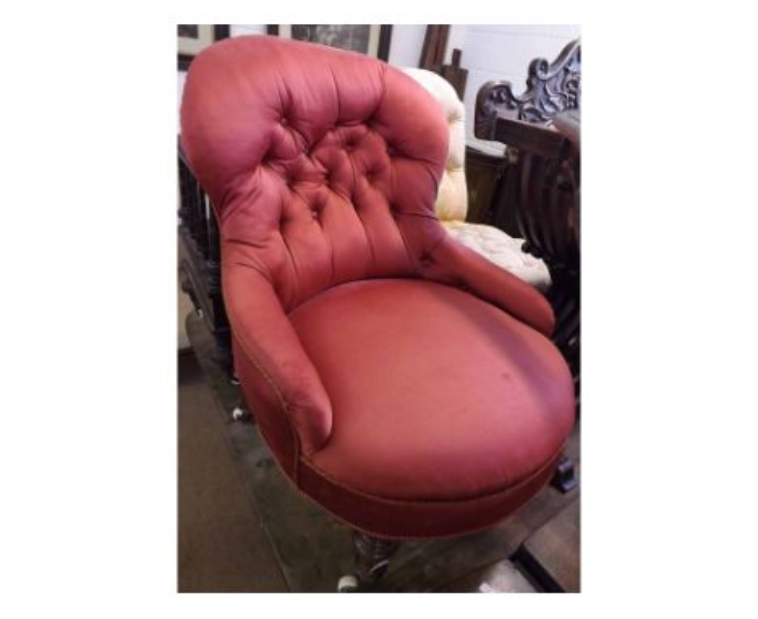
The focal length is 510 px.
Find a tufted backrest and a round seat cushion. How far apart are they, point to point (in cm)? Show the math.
Tufted backrest: pixel (311, 162), depth ≈ 103.2 cm
Round seat cushion: pixel (430, 396), depth ≈ 80.0 cm
Offset in the image plane ≈ 48.6 cm
Depth offset = 103.2 - 80.0 = 23.2 cm
Total distance = sqrt(offset in the image plane^2 + depth offset^2) = sqrt(48.6^2 + 23.2^2) = 53.9 cm
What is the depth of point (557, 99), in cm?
124.4
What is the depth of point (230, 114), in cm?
87.6
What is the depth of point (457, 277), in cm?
112.2
